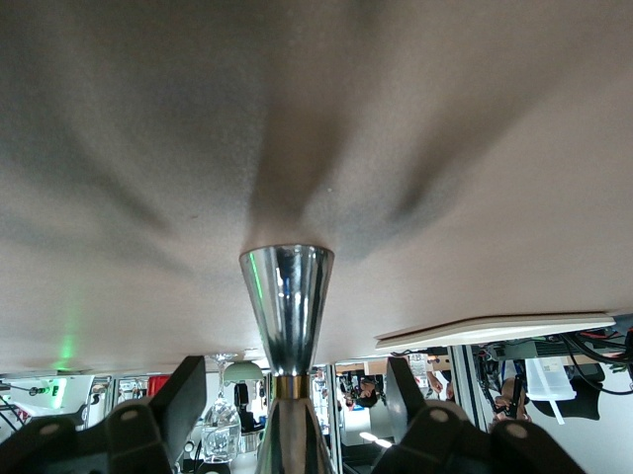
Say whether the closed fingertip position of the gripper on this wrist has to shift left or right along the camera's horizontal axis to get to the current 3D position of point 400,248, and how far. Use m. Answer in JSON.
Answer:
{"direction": "right", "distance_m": 0.045}

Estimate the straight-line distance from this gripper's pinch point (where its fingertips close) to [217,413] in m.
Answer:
0.70

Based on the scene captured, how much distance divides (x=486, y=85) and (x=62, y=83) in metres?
0.07

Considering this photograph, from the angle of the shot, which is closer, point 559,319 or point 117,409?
point 117,409

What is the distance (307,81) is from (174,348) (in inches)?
23.56

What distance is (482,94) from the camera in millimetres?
73

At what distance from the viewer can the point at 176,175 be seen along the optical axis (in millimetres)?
94

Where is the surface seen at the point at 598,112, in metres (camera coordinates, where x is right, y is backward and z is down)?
(0.059, -0.080, -0.027)

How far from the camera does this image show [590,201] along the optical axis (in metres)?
0.13

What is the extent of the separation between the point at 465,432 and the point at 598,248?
132mm

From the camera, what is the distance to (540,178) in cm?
10.8

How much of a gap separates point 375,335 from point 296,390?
0.43m

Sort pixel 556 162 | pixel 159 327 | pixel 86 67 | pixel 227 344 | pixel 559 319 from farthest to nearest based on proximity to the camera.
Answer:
1. pixel 227 344
2. pixel 559 319
3. pixel 159 327
4. pixel 556 162
5. pixel 86 67

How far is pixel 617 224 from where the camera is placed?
152mm

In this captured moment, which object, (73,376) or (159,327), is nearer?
(159,327)

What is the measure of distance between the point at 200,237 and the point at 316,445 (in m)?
0.09

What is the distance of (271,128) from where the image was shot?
79 mm

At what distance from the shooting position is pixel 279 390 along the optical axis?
5.74 inches

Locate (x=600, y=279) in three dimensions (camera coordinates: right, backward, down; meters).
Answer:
(0.197, -0.266, 0.027)

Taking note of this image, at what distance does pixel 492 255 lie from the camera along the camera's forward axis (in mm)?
184

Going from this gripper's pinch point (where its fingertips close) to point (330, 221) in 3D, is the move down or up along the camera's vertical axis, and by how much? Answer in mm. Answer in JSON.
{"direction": "up", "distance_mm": 69}

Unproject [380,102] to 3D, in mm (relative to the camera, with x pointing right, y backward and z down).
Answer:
(12, -73, -27)

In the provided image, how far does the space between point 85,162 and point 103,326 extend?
281mm

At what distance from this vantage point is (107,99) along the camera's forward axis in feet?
0.22

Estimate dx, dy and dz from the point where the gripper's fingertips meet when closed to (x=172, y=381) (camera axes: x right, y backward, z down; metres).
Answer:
(-0.040, 0.033, -0.014)

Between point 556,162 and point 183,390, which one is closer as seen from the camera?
point 556,162

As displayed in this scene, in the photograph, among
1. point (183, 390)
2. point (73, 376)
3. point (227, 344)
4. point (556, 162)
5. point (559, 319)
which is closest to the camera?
point (556, 162)
